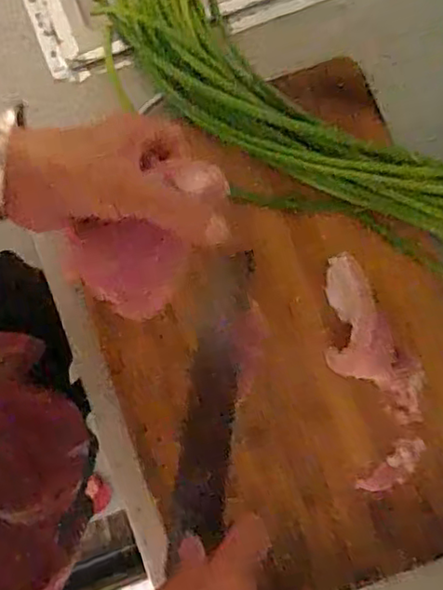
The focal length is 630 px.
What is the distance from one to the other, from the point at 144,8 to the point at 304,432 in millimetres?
316

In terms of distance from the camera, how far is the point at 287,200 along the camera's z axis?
1.460ft

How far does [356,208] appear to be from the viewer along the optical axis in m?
0.45

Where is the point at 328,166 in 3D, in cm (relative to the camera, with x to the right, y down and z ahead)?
(7.0, -8.9, 43.3)

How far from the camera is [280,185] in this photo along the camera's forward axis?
0.44 metres

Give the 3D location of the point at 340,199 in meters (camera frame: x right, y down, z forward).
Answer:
(0.079, -0.068, 0.444)

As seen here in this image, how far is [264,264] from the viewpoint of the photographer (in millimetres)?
447

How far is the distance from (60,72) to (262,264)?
207mm

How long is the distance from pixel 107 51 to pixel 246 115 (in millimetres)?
123

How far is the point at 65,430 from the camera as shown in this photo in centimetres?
40.9

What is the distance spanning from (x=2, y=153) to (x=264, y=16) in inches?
10.60

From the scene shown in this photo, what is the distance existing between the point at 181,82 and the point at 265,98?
6.0cm

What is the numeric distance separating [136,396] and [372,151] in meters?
0.23

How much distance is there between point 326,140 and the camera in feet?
1.40

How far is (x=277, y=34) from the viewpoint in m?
0.48

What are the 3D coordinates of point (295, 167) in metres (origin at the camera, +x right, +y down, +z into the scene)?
(0.049, -0.088, 0.435)

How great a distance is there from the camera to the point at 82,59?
17.70 inches

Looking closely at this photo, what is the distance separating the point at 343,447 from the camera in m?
0.45
